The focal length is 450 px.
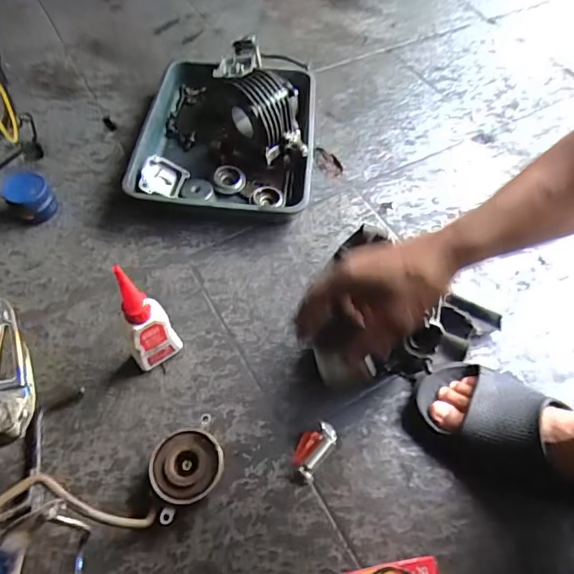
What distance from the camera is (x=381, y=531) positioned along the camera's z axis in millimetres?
481

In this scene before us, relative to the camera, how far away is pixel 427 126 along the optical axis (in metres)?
0.810

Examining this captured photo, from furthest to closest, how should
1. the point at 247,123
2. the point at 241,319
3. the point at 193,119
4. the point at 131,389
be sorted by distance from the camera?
the point at 193,119, the point at 247,123, the point at 241,319, the point at 131,389

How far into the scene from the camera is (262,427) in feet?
1.755

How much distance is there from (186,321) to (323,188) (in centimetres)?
31.3

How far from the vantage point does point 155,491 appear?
1.524 ft

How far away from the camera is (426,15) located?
39.52 inches

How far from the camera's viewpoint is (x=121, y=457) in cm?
51.3

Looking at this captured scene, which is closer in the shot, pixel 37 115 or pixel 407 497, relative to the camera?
pixel 407 497

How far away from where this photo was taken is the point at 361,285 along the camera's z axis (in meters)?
0.367

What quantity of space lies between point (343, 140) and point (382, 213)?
0.173 meters

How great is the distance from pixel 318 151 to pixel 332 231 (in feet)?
0.554

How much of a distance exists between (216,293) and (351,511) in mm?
320

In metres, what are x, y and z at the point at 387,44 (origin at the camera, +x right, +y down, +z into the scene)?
(0.210, -0.509, 0.951)

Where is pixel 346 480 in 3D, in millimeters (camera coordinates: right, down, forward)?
(66, 216, 507)

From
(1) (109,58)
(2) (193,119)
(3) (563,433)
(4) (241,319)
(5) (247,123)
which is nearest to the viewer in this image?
(3) (563,433)

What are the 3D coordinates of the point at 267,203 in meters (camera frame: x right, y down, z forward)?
(-0.032, -0.132, 0.714)

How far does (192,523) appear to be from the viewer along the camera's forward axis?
479 mm

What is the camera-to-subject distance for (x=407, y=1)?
3.380 feet

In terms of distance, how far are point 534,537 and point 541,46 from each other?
3.105 ft

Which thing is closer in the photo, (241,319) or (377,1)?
(241,319)

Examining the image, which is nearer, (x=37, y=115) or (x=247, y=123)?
(x=247, y=123)

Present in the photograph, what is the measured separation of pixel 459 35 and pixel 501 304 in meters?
0.655
